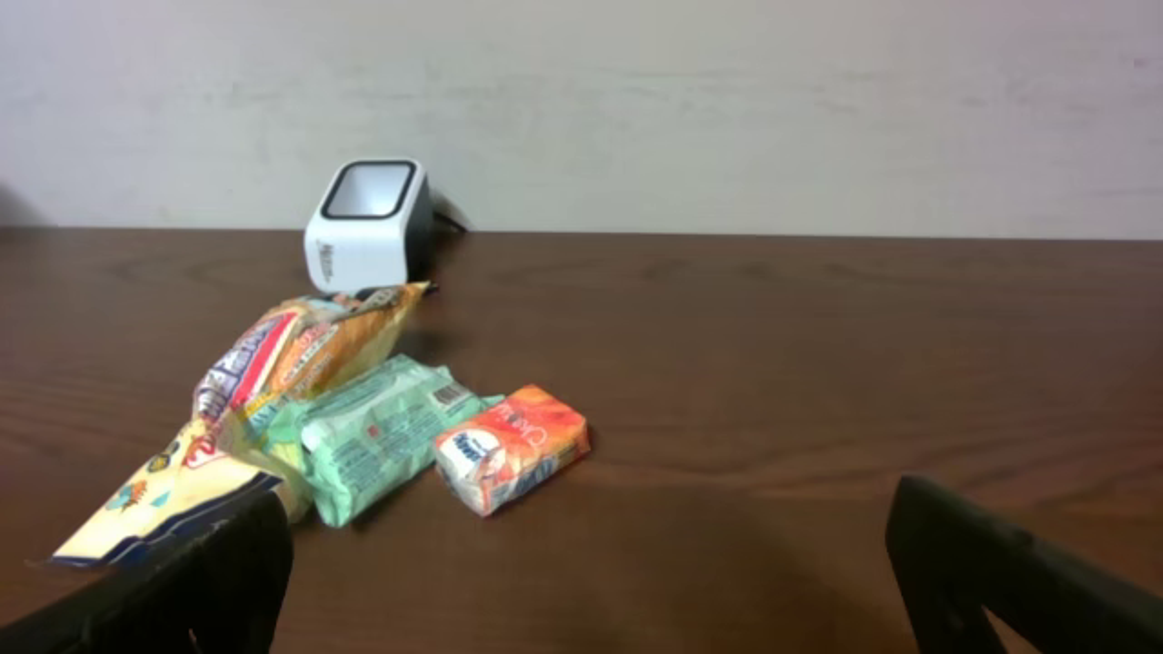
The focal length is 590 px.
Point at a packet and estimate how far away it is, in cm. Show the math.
Location: (502, 451)
Edge pixels: (449, 484), (572, 410)
Apparent size = sqrt((572 - 449)^2 + (484 - 410)^2) = 144 px
Actual size ≈ 7.6 cm
Depth = focal length * actual size / apparent size = 590 * 7.6 / 144 = 31.1 cm
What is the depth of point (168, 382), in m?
0.411
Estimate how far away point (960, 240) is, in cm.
57.0
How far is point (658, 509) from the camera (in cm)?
30.2
